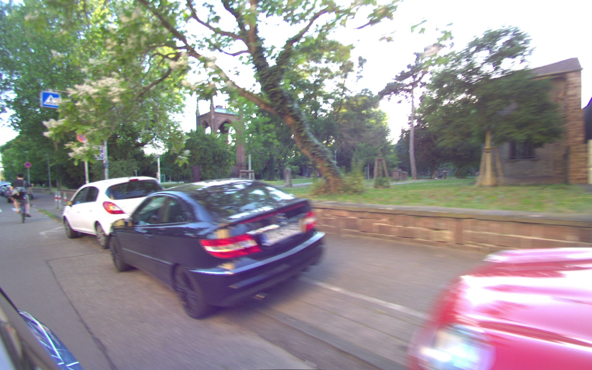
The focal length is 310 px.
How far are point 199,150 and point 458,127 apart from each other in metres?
25.0

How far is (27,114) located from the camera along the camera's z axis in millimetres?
29147

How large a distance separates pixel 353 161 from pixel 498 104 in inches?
332

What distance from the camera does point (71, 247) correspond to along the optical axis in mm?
7302

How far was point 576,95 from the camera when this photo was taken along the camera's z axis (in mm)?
14550

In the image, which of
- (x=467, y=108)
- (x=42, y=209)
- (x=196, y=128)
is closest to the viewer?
(x=467, y=108)

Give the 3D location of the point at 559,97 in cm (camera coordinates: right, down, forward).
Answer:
(1327, -418, 1526)

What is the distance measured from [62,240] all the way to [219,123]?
3479 cm

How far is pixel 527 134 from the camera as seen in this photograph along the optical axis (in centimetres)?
1129

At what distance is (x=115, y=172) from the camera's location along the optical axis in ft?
78.3

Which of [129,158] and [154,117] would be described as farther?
[129,158]

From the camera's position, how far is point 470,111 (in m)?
13.1

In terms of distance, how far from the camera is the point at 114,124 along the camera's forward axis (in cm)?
1046

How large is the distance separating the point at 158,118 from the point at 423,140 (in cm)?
3904

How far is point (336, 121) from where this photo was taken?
96.4 ft

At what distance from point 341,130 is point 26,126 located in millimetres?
28578

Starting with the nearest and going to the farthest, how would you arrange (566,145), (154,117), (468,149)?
(154,117), (566,145), (468,149)

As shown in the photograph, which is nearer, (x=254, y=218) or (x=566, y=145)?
(x=254, y=218)

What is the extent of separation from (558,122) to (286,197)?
41.2 feet

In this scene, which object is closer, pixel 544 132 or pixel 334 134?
pixel 544 132

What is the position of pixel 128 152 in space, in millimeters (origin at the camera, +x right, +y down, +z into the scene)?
(-14259, -2653, 26916)

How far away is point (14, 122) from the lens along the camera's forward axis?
27853mm

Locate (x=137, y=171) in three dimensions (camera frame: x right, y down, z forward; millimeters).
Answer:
(-13610, -1057, 27185)
